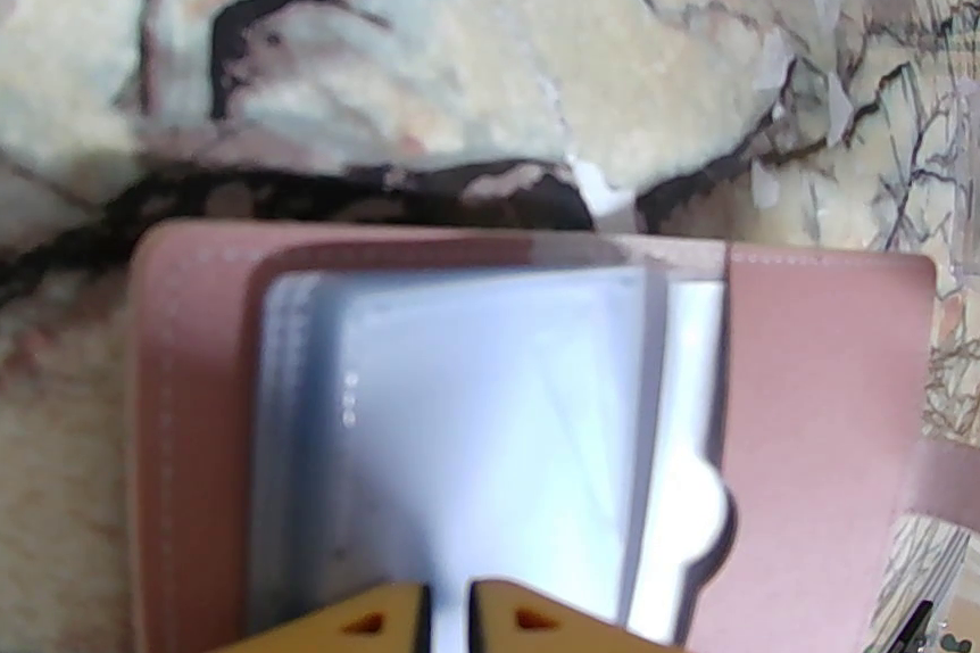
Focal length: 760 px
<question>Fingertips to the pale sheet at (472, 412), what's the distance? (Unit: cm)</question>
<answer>2.5 centimetres.</answer>
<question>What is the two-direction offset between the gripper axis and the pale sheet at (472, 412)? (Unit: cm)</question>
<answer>0.8 centimetres right, 2.2 centimetres up.</answer>
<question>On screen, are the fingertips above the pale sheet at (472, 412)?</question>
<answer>No.</answer>
